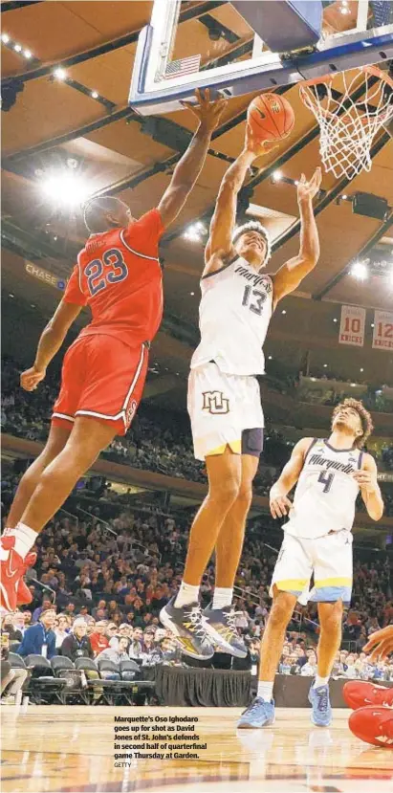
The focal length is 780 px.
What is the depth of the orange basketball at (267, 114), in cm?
411.3
